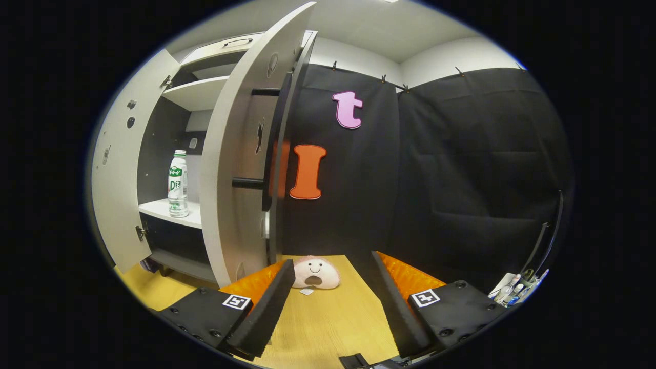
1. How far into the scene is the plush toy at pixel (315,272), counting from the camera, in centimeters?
59.5
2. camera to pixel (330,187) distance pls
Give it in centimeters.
97.2
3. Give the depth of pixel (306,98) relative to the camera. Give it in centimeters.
89.2
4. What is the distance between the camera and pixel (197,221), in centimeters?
32.7
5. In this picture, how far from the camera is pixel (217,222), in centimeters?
10.7
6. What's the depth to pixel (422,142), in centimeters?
92.4
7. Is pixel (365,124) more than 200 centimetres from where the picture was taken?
no
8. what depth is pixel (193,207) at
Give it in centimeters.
44.7
